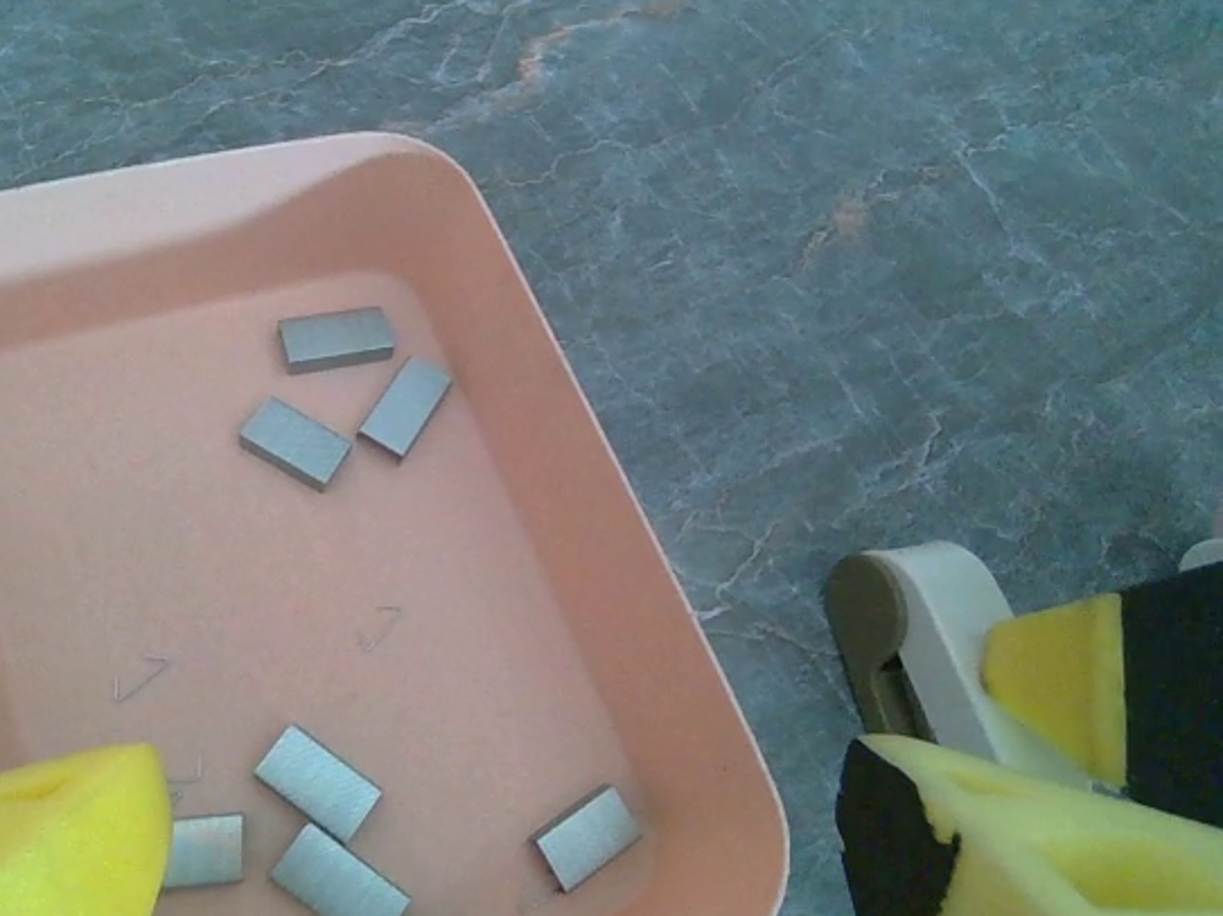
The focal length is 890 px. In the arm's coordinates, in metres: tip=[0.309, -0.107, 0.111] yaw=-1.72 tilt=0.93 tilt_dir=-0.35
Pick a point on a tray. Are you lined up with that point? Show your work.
Tray: pixel (569, 434)
Going straight down, the gripper lands at: (383, 836)
Offset right in the image ≈ 0.031 m
Offset up in the image ≈ 0.076 m
Image right, in the arm's axes = (cos(yaw), sin(yaw)) = (cos(-1.72), sin(-1.72)) = (-0.149, -0.989)
Image up, in the arm's axes = (-sin(yaw), cos(yaw)) = (0.989, -0.149)
Move = offset right · image right + offset up · image up = 0.031 · (-0.149, -0.989) + 0.076 · (0.989, -0.149) = (0.071, -0.042) m
Target = tip + move = (0.309, -0.107) + (0.071, -0.042) = (0.380, -0.149) m
Length of the move = √(0.071² + (-0.042)²) = 0.082 m
Lined up (within 0.02 m)? 0.082 ≥ 0.02, so no
